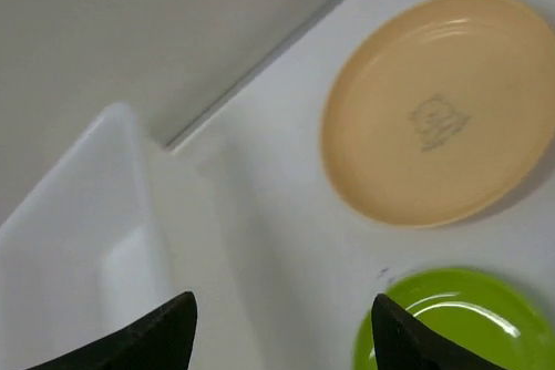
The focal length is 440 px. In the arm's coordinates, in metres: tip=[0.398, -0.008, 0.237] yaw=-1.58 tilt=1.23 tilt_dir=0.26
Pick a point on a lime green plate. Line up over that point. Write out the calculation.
Lime green plate: at (463, 305)
Going straight down, the gripper lands at: (470, 337)
Error right in the picture ≈ -0.001 m
Error up in the picture ≈ 0.023 m
Picture right, in the arm's axes = (cos(yaw), sin(yaw)) = (cos(-1.58), sin(-1.58)) = (-0.009, -1.000)
Picture up, in the arm's axes = (-sin(yaw), cos(yaw)) = (1.000, -0.009)
Move = error right · picture right + error up · picture up = -0.001 · (-0.009, -1.000) + 0.023 · (1.000, -0.009) = (0.023, 0.001) m
Goal = tip + move = (0.398, -0.008) + (0.023, 0.001) = (0.421, -0.007) m
Distance to move = √(0.023² + 0.001²) = 0.023 m
Lined up already (within 0.02 m)? 0.023 ≥ 0.02, so no
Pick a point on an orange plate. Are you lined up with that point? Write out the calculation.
Orange plate: at (443, 109)
Going straight down, the gripper lands at: (470, 337)
Error right in the picture ≈ -0.003 m
Error up in the picture ≈ 0.188 m
Picture right, in the arm's axes = (cos(yaw), sin(yaw)) = (cos(-1.58), sin(-1.58)) = (-0.009, -1.000)
Picture up, in the arm's axes = (-sin(yaw), cos(yaw)) = (1.000, -0.009)
Move = error right · picture right + error up · picture up = -0.003 · (-0.009, -1.000) + 0.188 · (1.000, -0.009) = (0.188, 0.001) m
Goal = tip + move = (0.398, -0.008) + (0.188, 0.001) = (0.586, -0.007) m
Distance to move = √(0.188² + 0.001²) = 0.188 m
Lined up (within 0.02 m)? 0.188 ≥ 0.02, so no
